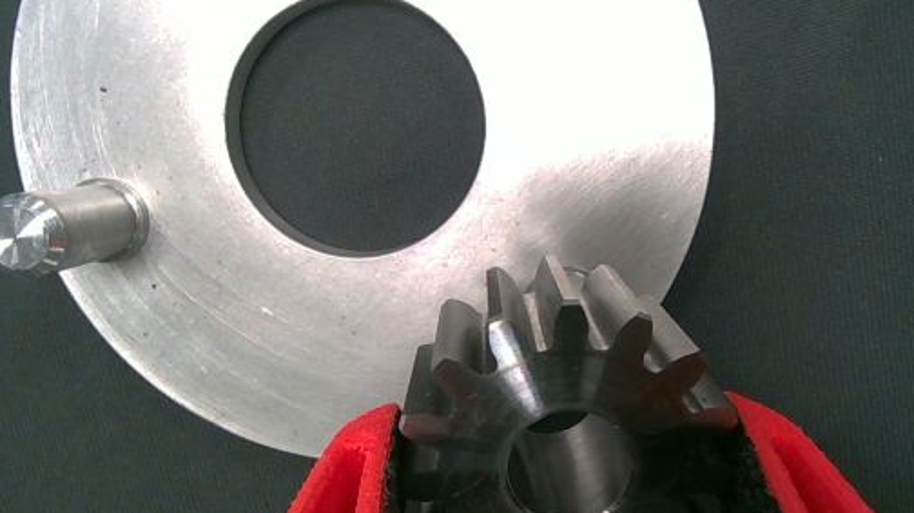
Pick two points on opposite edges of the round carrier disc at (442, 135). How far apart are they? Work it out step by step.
Real size: about 13.8 cm
Edge pixels: (15, 135), (711, 135)
Size in pixels = 711 - 15 = 696 px
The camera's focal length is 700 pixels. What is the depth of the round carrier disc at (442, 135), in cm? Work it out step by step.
Depth = focal length * real size / size in pixels = 700 * 13.8 / 696 = 13.9 cm
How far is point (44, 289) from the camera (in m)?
0.15
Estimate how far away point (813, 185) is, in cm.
14.0
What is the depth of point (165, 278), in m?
0.14
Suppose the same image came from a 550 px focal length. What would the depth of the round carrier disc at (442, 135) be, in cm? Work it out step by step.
Depth = focal length * real size / size in pixels = 550 * 13.8 / 696 = 10.9 cm
